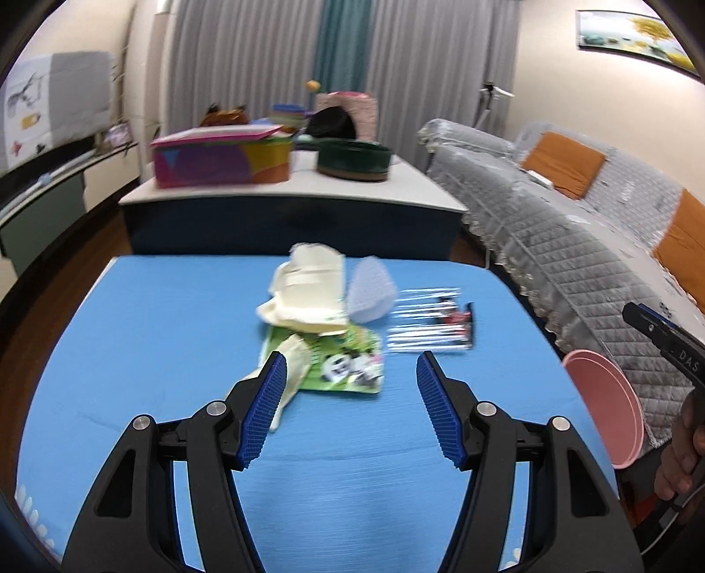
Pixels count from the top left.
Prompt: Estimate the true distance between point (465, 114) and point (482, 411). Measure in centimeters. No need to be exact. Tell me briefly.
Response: Measured in 3D, the distance from point (465, 114) to point (482, 411) is 254 cm.

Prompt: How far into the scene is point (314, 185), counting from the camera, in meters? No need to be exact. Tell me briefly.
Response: The z-distance from the camera to point (314, 185) is 0.39 m.

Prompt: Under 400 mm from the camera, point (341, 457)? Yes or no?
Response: yes

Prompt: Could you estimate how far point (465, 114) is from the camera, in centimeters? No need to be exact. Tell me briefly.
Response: Looking through the camera, point (465, 114) is about 186 cm away.

